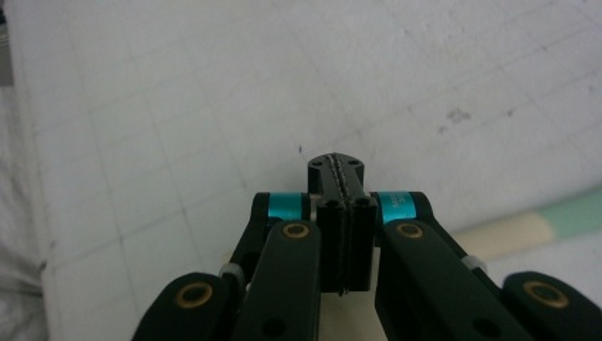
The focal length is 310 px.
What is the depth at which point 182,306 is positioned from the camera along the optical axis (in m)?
0.051

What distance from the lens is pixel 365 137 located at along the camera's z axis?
0.121 metres

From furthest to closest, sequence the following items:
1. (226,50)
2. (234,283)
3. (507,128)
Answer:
(226,50)
(507,128)
(234,283)

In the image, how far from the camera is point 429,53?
13.7 cm

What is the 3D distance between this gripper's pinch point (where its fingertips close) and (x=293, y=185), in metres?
0.012

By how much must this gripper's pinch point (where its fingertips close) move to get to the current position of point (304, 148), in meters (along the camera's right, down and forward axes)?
(-0.007, -0.015, 0.007)

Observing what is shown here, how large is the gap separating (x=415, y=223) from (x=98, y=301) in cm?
10.2

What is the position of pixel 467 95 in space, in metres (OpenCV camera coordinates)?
(0.069, -0.031, 0.127)

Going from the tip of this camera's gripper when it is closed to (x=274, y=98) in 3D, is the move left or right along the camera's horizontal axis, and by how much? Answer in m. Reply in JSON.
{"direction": "left", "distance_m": 0.020}

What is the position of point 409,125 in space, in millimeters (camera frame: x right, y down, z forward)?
(43, -18, 122)

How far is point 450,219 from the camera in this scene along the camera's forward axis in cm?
10.7

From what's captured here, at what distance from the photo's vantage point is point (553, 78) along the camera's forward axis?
12.9cm

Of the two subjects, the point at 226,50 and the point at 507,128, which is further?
the point at 226,50

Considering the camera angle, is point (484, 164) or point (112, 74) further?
point (112, 74)

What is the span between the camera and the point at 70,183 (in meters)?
0.118

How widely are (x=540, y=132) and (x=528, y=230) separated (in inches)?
1.62

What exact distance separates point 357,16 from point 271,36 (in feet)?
0.138

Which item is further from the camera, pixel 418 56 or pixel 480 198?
pixel 418 56

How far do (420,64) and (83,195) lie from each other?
0.147 metres

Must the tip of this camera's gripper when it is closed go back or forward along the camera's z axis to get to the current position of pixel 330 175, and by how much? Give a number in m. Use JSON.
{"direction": "back", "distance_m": 0.028}

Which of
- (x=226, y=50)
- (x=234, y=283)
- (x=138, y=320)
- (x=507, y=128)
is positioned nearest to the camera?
(x=234, y=283)

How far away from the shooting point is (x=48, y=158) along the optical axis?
0.401 ft

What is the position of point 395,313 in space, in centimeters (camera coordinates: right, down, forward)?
(2.0, 3.0, 6.4)

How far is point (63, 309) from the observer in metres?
0.100

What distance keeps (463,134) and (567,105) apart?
0.046 meters

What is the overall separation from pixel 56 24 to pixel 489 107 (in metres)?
0.205

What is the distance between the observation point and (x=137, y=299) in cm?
10.0
